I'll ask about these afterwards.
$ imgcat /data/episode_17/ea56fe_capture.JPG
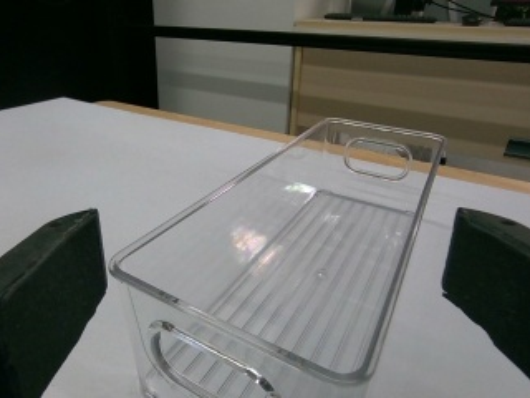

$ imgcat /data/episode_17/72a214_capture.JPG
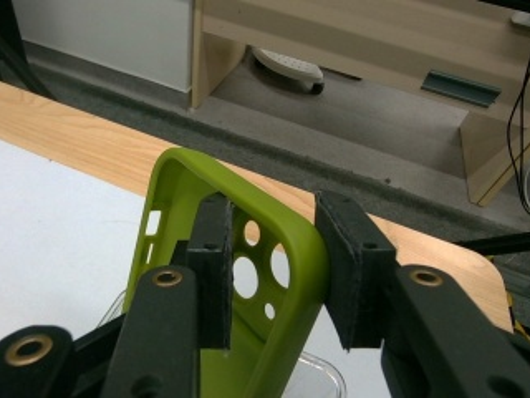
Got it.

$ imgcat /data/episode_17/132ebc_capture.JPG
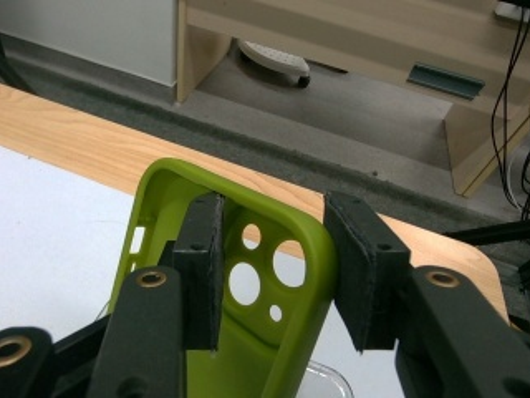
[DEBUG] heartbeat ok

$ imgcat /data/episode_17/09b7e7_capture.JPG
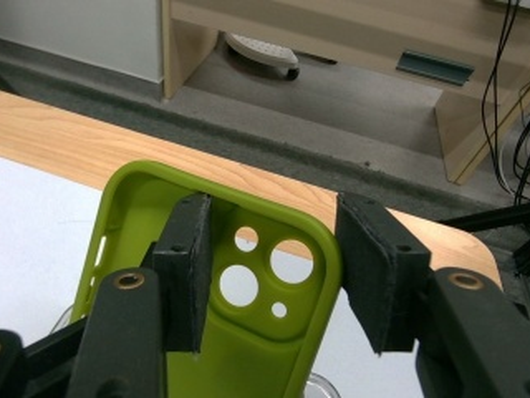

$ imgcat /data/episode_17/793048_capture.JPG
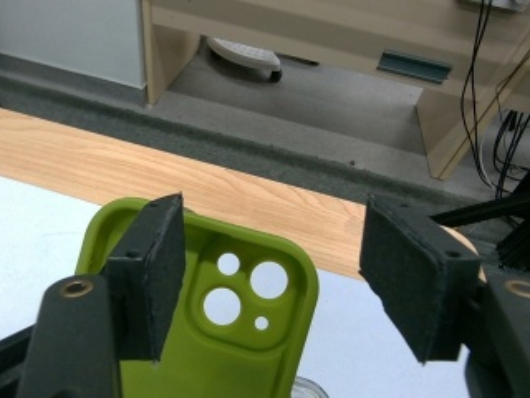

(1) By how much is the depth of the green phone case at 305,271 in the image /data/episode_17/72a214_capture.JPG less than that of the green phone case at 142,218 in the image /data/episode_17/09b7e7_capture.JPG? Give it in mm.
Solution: 46 mm
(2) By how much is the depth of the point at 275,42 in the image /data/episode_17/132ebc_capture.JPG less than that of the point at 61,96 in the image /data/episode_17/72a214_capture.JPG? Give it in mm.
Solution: 218 mm
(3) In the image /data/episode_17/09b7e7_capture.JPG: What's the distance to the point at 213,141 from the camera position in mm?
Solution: 1349 mm
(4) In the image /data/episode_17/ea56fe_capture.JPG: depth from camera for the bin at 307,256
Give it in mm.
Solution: 262 mm
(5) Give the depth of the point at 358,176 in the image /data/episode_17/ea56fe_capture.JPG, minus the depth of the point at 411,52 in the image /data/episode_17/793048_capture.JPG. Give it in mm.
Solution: -796 mm
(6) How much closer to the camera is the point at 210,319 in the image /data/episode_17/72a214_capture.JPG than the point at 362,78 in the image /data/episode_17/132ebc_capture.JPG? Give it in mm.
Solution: 1915 mm
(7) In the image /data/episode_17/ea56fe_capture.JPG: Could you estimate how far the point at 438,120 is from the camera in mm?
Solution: 1345 mm
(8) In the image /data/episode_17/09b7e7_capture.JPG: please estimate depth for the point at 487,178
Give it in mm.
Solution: 1486 mm
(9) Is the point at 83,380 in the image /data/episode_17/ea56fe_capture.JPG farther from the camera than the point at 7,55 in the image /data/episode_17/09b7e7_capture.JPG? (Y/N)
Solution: N
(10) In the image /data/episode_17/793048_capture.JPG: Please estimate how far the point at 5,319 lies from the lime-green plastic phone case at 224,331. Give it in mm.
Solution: 141 mm
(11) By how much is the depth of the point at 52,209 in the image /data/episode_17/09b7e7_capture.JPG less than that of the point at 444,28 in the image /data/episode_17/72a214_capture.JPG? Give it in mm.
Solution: 823 mm
